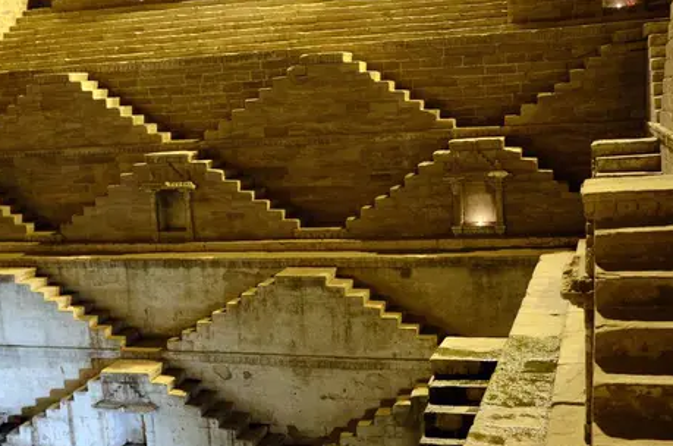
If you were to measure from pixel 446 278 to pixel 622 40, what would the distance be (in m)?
4.39

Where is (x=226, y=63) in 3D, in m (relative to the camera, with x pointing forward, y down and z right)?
(13.12, -2.76, -1.91)

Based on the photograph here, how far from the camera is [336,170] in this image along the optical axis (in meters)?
12.5

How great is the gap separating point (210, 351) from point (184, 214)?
2.41 meters

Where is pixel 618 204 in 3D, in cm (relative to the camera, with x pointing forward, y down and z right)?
(443, -11, 164)

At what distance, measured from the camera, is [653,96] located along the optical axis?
9465 mm

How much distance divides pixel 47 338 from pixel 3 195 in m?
3.18

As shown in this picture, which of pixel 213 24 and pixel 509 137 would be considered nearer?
pixel 509 137

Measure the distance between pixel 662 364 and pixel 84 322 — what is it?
395 inches

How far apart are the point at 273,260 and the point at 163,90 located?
4085mm

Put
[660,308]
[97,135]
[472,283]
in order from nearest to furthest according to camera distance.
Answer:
[660,308] < [472,283] < [97,135]

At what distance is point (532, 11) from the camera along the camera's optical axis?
12.7m

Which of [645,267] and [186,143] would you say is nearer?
[645,267]

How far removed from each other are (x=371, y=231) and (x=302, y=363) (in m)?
2.27

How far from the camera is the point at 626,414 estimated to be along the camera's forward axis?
3566mm

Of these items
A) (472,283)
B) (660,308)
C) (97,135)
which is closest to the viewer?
(660,308)

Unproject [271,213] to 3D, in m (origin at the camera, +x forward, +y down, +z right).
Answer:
(12.15, -0.15, -1.04)

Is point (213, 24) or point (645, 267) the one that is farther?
point (213, 24)

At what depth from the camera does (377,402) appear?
36.5 feet

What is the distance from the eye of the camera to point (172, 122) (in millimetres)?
13567

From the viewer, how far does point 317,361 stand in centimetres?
1123

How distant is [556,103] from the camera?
37.9 feet

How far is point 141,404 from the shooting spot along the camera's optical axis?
1131 cm
